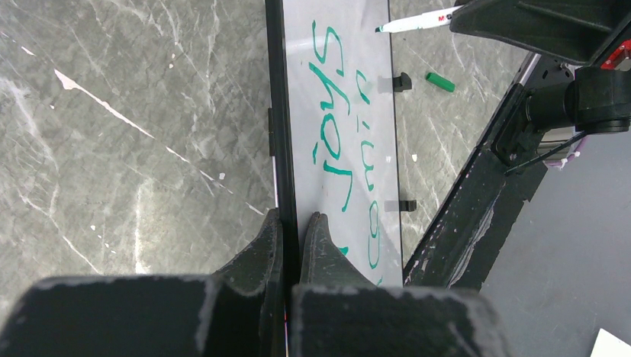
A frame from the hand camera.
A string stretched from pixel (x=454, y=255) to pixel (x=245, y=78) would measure 356mm.
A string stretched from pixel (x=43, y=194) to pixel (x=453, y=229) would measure 467mm.
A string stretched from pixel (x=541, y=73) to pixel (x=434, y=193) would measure 269mm.
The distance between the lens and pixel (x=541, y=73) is 503mm.
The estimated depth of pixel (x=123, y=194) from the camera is 316mm.
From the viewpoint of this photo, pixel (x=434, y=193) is 443mm away.
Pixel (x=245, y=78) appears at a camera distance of 355mm.
